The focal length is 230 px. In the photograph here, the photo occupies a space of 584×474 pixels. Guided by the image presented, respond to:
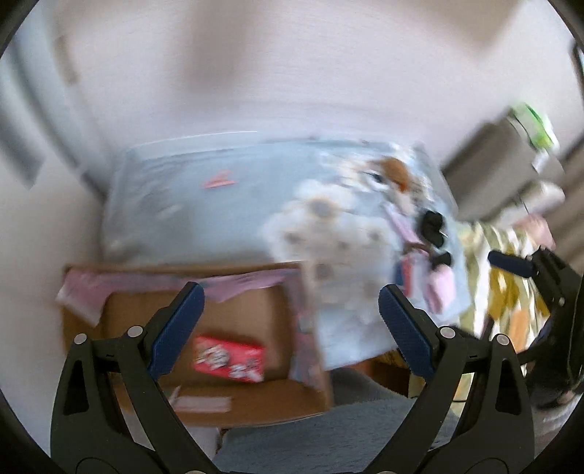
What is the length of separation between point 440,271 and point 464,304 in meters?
0.140

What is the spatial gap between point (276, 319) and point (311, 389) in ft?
0.361

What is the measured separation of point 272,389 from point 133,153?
1.359 ft

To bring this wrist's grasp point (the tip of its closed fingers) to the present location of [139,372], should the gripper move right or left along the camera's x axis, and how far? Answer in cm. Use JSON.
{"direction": "left", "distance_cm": 5.0}

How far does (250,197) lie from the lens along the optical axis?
338 mm

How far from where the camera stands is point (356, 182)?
381 mm

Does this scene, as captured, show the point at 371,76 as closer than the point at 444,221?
Yes

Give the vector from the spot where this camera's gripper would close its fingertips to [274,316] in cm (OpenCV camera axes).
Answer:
(-2.3, 7.4, 16.9)

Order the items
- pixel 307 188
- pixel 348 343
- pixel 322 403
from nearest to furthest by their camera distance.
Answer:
pixel 322 403, pixel 348 343, pixel 307 188

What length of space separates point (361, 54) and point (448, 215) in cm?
38.6

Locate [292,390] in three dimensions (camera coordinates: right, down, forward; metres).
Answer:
(0.002, 0.193, 0.237)

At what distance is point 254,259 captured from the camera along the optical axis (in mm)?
301

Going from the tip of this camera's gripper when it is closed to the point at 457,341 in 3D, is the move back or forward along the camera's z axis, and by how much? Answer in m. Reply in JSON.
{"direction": "back", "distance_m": 0.064}

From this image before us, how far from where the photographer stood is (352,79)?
1.018 feet

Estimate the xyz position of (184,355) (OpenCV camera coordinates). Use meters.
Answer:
(-0.147, 0.162, 0.256)

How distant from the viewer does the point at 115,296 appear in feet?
0.863

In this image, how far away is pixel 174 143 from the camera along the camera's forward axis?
1.047 ft

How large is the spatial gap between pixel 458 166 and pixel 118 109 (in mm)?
856

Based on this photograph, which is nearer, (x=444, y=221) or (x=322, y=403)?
(x=322, y=403)

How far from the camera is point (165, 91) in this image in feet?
0.760

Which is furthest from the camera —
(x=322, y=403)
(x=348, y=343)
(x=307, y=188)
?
(x=307, y=188)

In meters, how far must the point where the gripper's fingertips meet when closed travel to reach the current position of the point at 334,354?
0.192

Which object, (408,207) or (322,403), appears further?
(408,207)

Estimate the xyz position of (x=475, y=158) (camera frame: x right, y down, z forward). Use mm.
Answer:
(555, -240, 470)

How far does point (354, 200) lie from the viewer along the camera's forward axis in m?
0.364

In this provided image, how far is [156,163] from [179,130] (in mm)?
72

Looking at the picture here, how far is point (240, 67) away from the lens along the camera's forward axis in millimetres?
259
